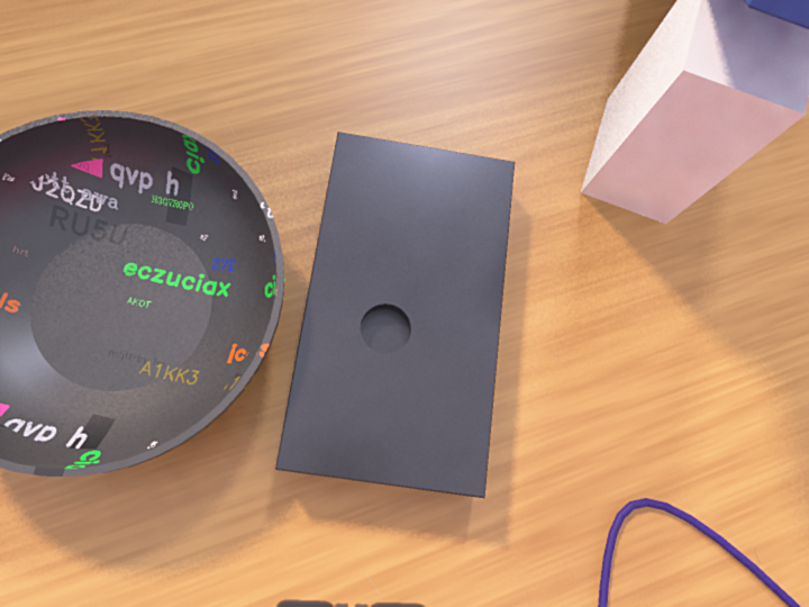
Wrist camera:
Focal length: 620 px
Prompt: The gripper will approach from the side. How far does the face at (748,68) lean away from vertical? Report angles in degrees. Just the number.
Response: 90

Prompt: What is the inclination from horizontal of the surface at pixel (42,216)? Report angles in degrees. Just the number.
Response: 33

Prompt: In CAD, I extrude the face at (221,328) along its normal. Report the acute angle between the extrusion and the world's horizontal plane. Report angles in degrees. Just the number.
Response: 63

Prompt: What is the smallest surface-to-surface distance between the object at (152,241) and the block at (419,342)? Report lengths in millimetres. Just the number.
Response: 10

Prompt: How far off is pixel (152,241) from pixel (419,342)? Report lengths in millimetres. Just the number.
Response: 114

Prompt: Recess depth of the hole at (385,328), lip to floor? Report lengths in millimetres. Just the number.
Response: 7

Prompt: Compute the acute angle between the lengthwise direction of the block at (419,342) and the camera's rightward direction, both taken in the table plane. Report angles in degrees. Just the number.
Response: 82

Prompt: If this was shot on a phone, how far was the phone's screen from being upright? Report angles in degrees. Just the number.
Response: 73

